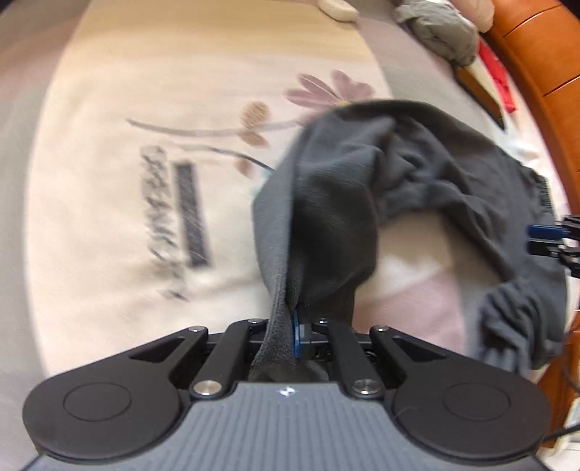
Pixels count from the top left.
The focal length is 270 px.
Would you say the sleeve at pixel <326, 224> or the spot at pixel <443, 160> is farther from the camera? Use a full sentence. In terms of distance to the camera, between the sleeve at pixel <326, 224> and the spot at pixel <443, 160> the larger belongs to the spot at pixel <443, 160>.
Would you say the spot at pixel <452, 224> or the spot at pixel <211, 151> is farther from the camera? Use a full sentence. In terms of distance to the camera, between the spot at pixel <452, 224> and the spot at pixel <211, 151> the larger belongs to the spot at pixel <452, 224>.
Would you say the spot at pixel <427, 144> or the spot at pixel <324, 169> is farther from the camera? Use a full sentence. In terms of distance to the camera, between the spot at pixel <427, 144> and the spot at pixel <324, 169> the larger belongs to the spot at pixel <427, 144>.
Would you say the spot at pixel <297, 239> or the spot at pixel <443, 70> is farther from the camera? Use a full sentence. In terms of distance to the camera, between the spot at pixel <297, 239> and the spot at pixel <443, 70> the larger belongs to the spot at pixel <443, 70>.
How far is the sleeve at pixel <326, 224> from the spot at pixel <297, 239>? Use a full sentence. The Euclidean distance from the sleeve at pixel <326, 224> to the spot at pixel <297, 239> measures 1.6 cm.
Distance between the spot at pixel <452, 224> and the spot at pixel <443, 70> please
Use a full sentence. Between the spot at pixel <452, 224> and the spot at pixel <443, 70>, the distance is 29.6 cm.
